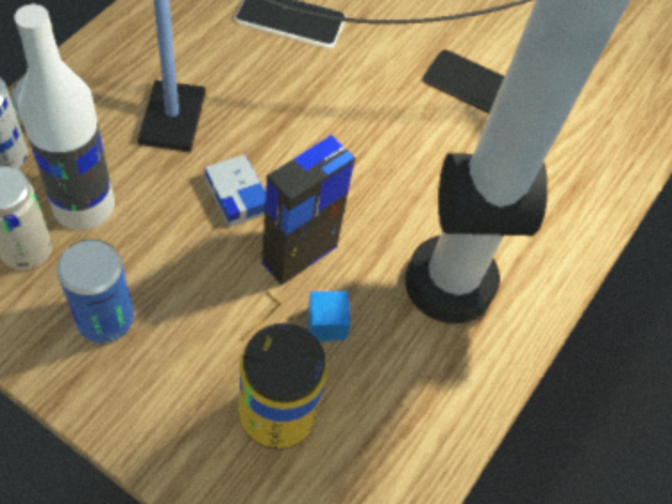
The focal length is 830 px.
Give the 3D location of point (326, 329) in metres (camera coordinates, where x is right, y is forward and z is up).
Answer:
(-0.012, 0.927, -0.087)

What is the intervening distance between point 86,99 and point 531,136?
0.445 meters

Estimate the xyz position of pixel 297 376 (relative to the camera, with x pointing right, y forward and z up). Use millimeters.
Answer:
(-36, 770, -116)

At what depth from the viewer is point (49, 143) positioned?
0.858 m

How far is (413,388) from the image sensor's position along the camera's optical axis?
934 mm

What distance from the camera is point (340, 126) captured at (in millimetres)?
1122

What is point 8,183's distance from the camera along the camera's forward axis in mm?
868

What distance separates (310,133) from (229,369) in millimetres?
354

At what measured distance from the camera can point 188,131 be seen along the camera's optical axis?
42.22 inches

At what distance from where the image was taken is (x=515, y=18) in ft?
4.139

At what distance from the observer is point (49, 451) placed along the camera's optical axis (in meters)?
1.649

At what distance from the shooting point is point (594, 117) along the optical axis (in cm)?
117.5

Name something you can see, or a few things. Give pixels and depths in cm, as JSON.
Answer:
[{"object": "phone", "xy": [463, 79], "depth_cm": 117.6}, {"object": "box", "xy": [306, 208], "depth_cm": 87.6}, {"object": "jar", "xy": [13, 217], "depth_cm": 86.8}]
